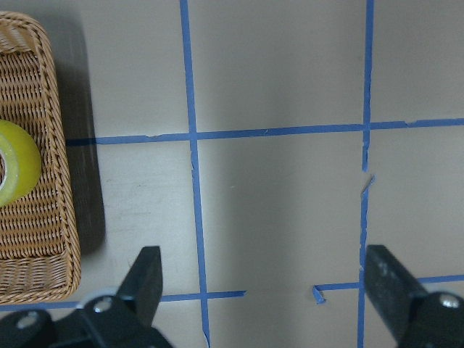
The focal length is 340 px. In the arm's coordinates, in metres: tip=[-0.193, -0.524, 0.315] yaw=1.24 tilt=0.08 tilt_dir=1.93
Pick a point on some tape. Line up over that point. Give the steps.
Tape: at (19, 152)
Going straight down, the gripper lands at: (237, 165)
Error right in the picture: about -0.266 m
Error up in the picture: about 0.028 m
Picture right, in the arm's axes = (cos(yaw), sin(yaw)) = (cos(1.24), sin(1.24)) = (0.325, 0.946)
Picture up, in the arm's axes = (-sin(yaw), cos(yaw)) = (-0.946, 0.325)
Move = error right * picture right + error up * picture up = -0.266 * (0.325, 0.946) + 0.028 * (-0.946, 0.325) = (-0.113, -0.243) m
Goal = tip + move = (-0.193, -0.524) + (-0.113, -0.243) = (-0.306, -0.767) m
Length of the move = sqrt((-0.113)^2 + (-0.243)^2) = 0.268 m
Already lined up (within 0.02 m)? 0.268 >= 0.02, so no
